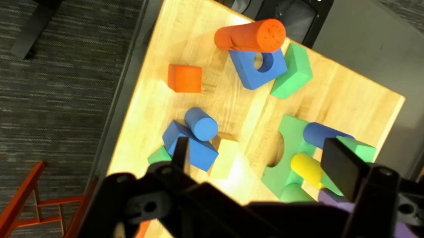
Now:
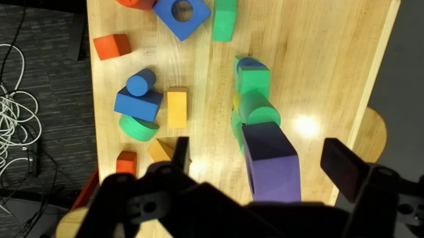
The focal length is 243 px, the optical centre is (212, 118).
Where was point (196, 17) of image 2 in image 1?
[274, 71]
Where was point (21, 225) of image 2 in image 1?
out of view
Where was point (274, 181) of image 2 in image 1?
out of view
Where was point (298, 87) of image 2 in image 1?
hidden
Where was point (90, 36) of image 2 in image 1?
[148, 56]
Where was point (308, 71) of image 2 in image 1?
hidden
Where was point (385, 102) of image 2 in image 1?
hidden
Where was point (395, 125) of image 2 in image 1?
hidden
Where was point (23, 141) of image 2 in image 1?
out of view
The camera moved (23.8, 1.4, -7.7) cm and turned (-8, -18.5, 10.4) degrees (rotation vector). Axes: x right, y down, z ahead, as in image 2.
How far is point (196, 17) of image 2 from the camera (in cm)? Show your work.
Match in image 1: (274, 71)
Lens distortion: small
Without the rotation = (274, 71) rotated by (8, 18.5, -10.4) degrees = (358, 4)
Shift in x = 358 − 196 = 162 px
Pixels from centre = 358 − 212 = 146 px
Depth = (focal length × move right − pixels from centre × move ahead) ÷ shift = (243 × 23.8 − 146 × (-7.7)) ÷ 162 = (5783.4 − (-1124.2)) ÷ 162 = 6907.6 ÷ 162 = 42.6 cm
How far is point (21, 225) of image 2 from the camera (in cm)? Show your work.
Match in image 1: out of view, so can't triangulate
Depth by eye ≈ 161.4 cm
